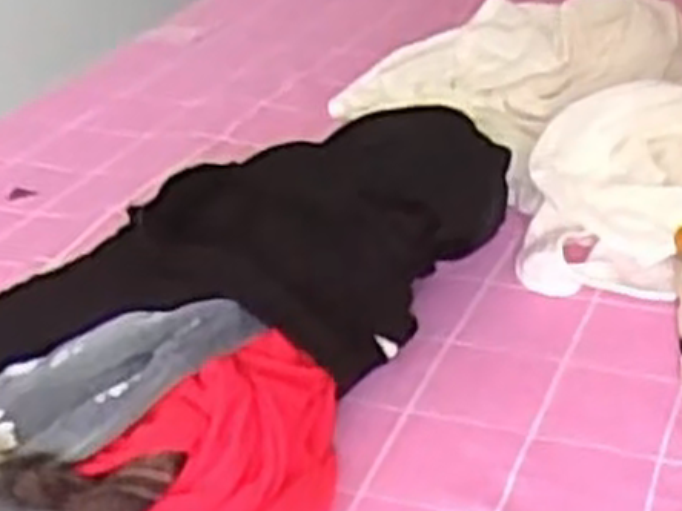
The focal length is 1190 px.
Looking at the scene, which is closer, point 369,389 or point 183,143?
point 369,389

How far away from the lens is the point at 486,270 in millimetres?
905

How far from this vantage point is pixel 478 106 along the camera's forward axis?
1080 mm

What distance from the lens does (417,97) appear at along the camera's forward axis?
1.082 meters

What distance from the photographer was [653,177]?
0.905 meters

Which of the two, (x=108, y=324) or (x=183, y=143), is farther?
(x=183, y=143)

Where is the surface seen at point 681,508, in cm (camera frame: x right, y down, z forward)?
(18.5, 13.9, 62.6)

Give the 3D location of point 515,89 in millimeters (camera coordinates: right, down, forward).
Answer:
(157, -149, 1062)

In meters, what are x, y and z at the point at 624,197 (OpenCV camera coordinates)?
(0.210, -0.044, 0.864)

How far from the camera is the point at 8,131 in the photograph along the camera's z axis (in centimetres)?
114.0

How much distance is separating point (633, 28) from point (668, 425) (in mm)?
436

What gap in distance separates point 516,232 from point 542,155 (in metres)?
0.066

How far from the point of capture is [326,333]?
2.450 ft

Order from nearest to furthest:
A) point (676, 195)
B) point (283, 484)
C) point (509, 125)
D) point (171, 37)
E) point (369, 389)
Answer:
point (283, 484) → point (369, 389) → point (676, 195) → point (509, 125) → point (171, 37)

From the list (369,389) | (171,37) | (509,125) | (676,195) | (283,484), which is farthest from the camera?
(171,37)

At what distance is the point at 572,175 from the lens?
893 millimetres

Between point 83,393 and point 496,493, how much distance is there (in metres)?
0.226

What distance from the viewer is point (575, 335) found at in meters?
0.781

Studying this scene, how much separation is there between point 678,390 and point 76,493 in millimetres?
353

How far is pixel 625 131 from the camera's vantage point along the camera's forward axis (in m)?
0.887

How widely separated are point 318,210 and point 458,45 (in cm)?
41.5

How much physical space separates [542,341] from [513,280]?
10.9 cm

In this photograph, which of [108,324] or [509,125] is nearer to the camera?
[108,324]
